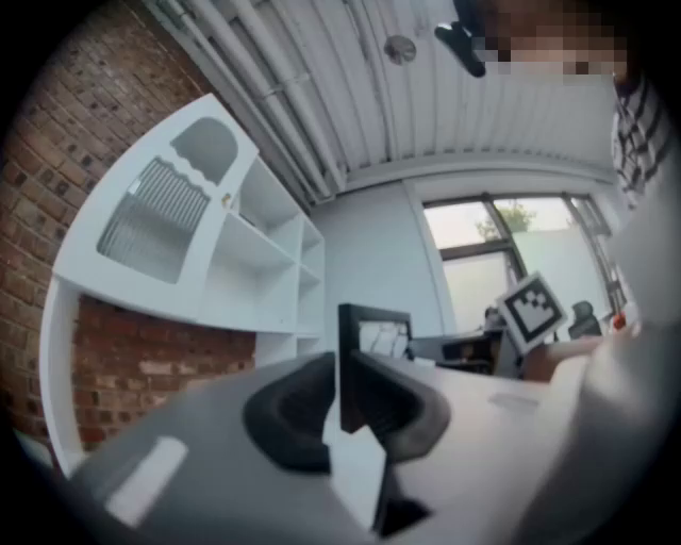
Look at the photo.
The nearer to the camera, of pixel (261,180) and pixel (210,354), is pixel (210,354).
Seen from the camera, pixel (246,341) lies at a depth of 68.3 centimeters.
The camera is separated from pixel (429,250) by 115.3 centimeters.
